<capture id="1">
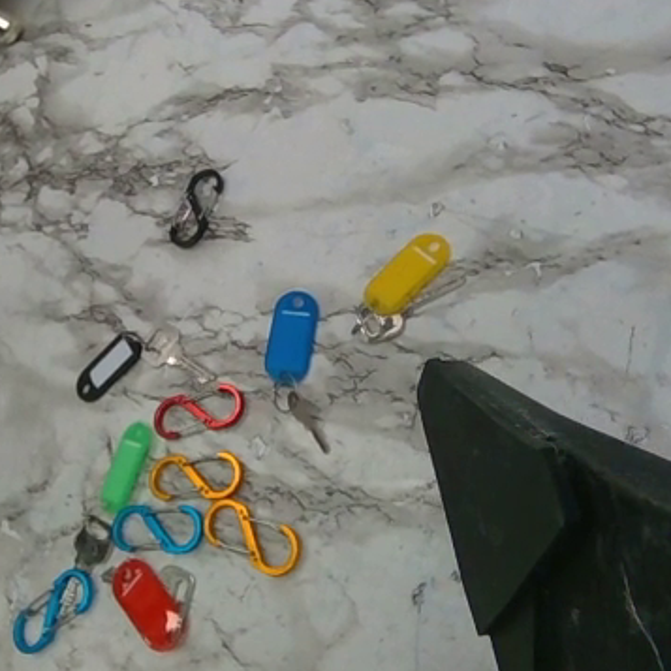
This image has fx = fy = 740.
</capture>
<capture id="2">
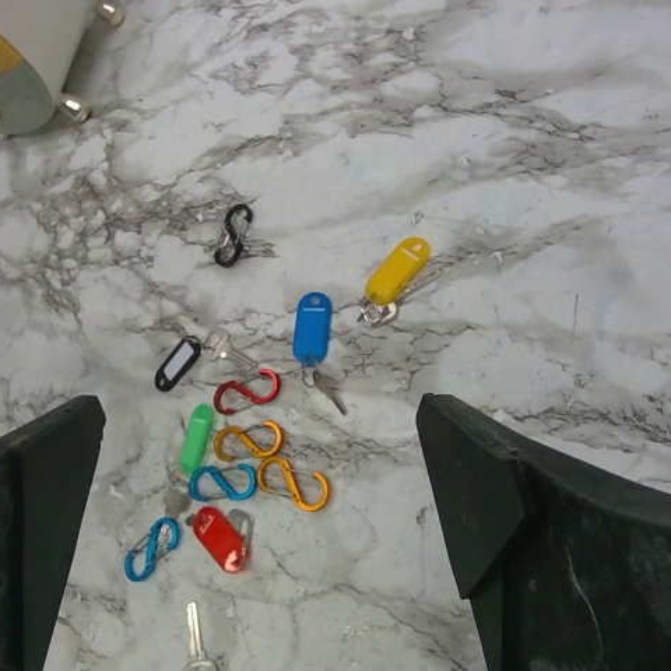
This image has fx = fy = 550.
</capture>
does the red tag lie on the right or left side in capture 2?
Left.
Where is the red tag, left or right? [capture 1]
Left.
